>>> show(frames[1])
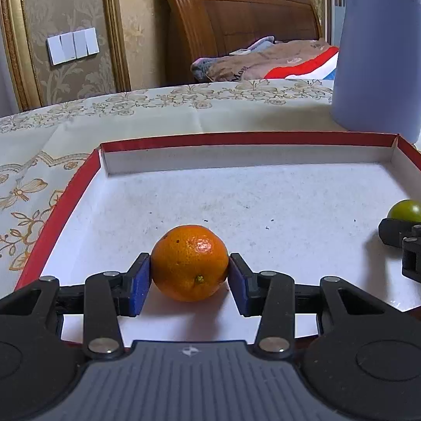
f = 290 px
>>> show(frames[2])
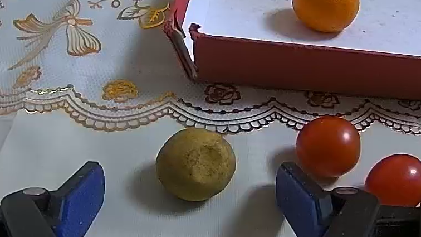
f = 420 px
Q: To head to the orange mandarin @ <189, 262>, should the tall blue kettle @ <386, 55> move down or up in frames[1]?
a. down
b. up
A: a. down
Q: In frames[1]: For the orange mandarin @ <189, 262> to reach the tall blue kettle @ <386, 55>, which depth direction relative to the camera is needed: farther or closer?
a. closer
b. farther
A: b. farther
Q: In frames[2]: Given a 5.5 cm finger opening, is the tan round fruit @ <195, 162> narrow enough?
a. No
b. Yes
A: b. Yes
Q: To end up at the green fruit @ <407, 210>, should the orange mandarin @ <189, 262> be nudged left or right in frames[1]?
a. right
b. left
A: a. right
